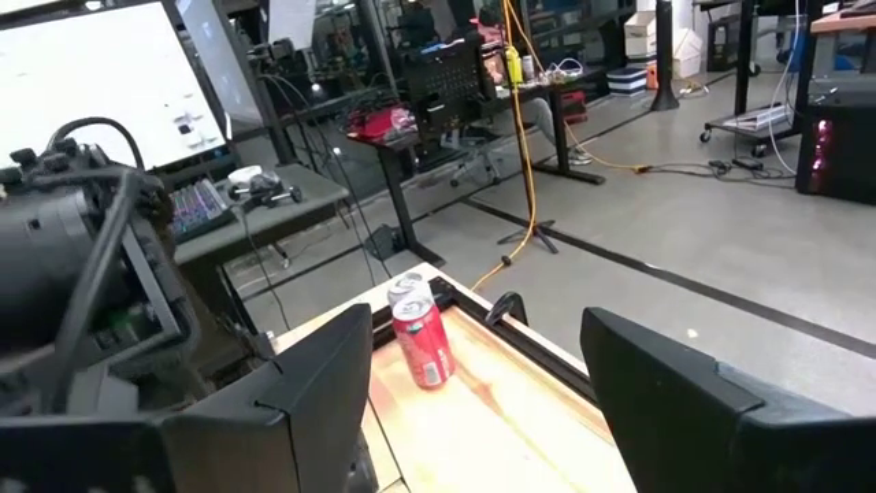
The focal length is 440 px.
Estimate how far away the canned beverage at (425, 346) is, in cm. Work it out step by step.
Actual size ~ 13.1 cm
Endpoints: (408, 296), (438, 385)
Apparent size = sqrt((438 - 408)**2 + (385 - 296)**2) = 94 px
Depth = focal length * actual size / apparent size = 440 * 13.1 / 94 = 61.3 cm
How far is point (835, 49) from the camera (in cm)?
256.8
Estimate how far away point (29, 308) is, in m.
0.174
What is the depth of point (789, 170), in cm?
276.1
